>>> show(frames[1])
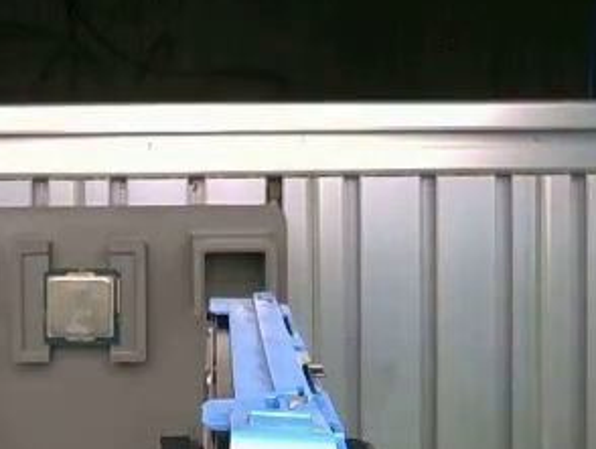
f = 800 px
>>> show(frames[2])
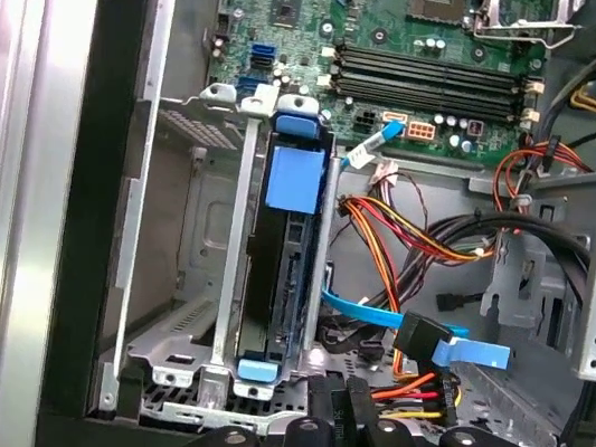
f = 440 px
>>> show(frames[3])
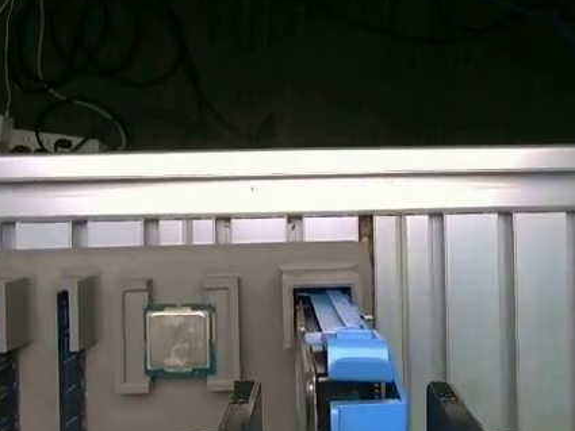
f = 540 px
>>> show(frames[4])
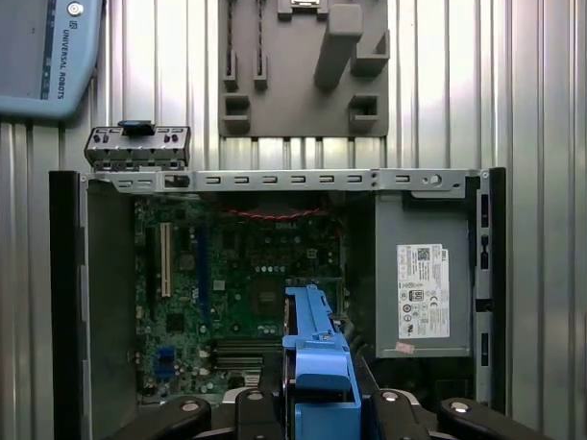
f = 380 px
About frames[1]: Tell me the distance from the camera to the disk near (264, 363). 0.183 metres, roughly.
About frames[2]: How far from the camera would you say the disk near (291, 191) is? Approximately 0.188 metres.
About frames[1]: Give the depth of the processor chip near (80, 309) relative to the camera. It's about 0.382 metres away.
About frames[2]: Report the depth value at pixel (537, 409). It's about 0.253 metres away.
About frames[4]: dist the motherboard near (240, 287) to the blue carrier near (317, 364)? It comes to 0.338 metres.
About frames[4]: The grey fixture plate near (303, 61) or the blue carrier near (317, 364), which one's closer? Looks like the blue carrier.
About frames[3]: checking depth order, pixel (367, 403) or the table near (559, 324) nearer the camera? That's pixel (367, 403).
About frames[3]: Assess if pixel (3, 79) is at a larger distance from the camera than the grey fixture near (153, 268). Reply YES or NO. YES
